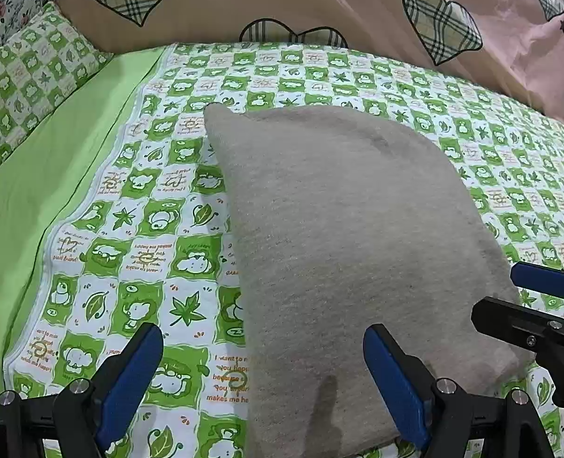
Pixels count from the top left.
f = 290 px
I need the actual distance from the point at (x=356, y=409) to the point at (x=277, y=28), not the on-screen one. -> Roughly 58 cm in a straight line.
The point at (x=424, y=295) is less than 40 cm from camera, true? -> Yes
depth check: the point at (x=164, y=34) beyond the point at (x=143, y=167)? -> Yes
